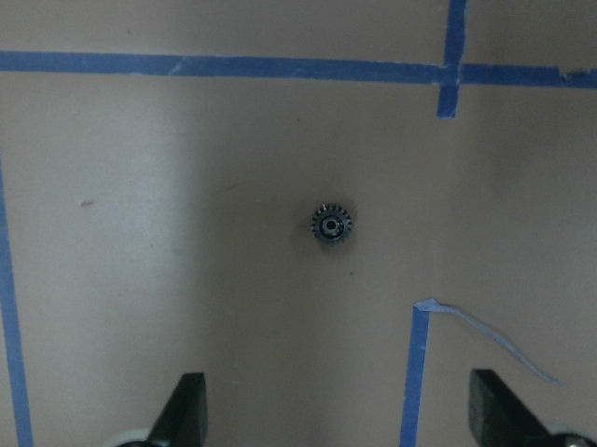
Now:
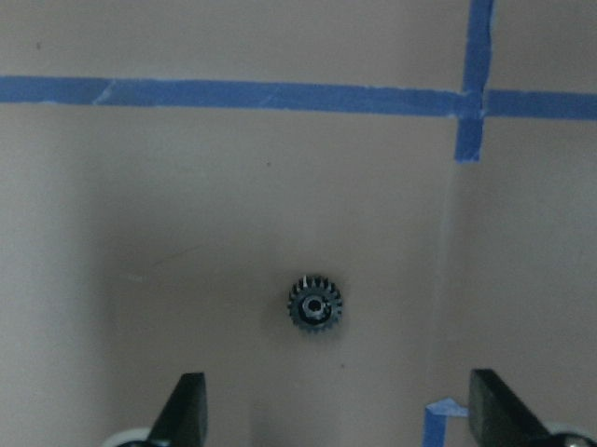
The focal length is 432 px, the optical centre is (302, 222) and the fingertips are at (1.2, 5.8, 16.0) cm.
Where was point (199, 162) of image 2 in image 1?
[246, 118]
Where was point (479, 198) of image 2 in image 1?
[456, 145]
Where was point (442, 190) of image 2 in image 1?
[427, 139]
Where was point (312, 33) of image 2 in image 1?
[330, 22]
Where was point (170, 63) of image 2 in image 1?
[225, 44]
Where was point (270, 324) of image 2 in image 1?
[297, 238]
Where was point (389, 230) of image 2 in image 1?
[387, 169]
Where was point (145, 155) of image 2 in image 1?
[207, 114]
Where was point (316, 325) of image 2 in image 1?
[332, 239]
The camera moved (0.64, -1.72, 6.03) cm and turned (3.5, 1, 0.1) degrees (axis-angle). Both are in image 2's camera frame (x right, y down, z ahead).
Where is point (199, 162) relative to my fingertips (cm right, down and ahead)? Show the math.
In image 1: (246, 118)
Lens distortion: small
Without the rotation = (246, 118) rotated by (-3.5, -1, -0.1) degrees = (239, 145)
Shift in x = 239 - 199 = 40 px
Pixels from centre = 239 - 302 = -63 px
Depth = (focal length * move right - pixels from centre * move ahead) / shift = (432 * 0.64 - (-63) * 6.03) / 40 = (276.48 - (-379.89)) / 40 = 656.37 / 40 = 16.4 cm
Right of the camera = (x - centre x) * depth / focal length = (199 - 302) * 16.4 / 432 = -3.9 cm
Down from the camera = (y - centre y) * depth / focal length = (162 - 222) * 16.4 / 432 = -2.3 cm
From the fingertips = (right, down, depth) - fingertips = (-3.9, -2.3, 16.4) - (1.2, 5.8, 16.0) = (-5.1, -8.1, 0.4) cm
Would the fingertips close on that exact spot? no
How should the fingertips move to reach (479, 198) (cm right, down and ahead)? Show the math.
In image 1: (456, 145)
Lens distortion: small
Without the rotation = (456, 145) rotated by (-3.5, -1, -0.1) degrees = (446, 172)
Shift in x = 446 - 479 = -33 px
Pixels from centre = 446 - 302 = 144 px
Depth = (focal length * move right - pixels from centre * move ahead) / shift = (432 * 0.64 - 144 * 6.03) / (-33) = (276.48 - 868.32) / (-33) = -591.84 / (-33) = 17.9 cm
Right of the camera = (x - centre x) * depth / focal length = (479 - 302) * 17.9 / 432 = 7.3 cm
Down from the camera = (y - centre y) * depth / focal length = (198 - 222) * 17.9 / 432 = -1.0 cm
From the fingertips = (right, down, depth) - fingertips = (7.3, -1.0, 17.9) - (1.2, 5.8, 16.0) = (6.1, -6.8, 1.9) cm
Would the fingertips close on that exact spot? no
